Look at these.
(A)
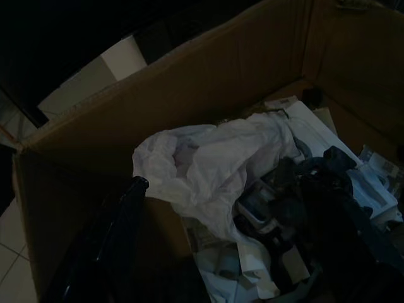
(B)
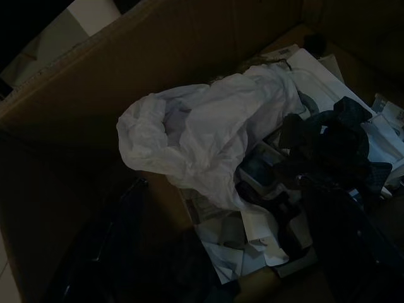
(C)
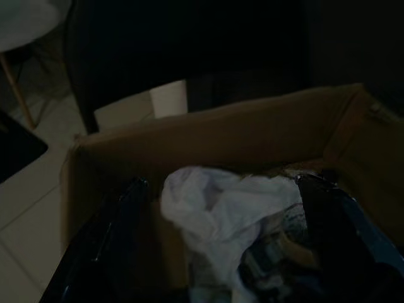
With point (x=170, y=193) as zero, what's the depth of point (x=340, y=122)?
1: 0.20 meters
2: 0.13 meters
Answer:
2
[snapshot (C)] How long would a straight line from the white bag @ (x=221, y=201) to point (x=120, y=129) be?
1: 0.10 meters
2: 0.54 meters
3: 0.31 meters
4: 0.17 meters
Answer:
4
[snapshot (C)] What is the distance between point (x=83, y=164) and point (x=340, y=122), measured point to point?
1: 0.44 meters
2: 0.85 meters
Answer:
1
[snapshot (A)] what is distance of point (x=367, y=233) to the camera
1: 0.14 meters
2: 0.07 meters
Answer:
2
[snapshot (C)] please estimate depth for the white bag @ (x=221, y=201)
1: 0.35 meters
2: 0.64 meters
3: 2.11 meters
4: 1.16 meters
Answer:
1
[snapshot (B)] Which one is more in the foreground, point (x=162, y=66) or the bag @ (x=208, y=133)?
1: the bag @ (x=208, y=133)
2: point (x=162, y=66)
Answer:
1
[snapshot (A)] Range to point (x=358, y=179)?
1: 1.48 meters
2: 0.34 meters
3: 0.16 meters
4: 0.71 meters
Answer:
2
